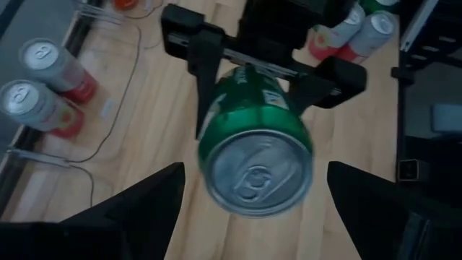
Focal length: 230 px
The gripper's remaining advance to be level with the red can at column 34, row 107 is 22.8 cm.
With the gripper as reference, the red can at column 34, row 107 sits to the left.
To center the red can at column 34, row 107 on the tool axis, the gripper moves 29.7 cm to the left and 2.5 cm down.
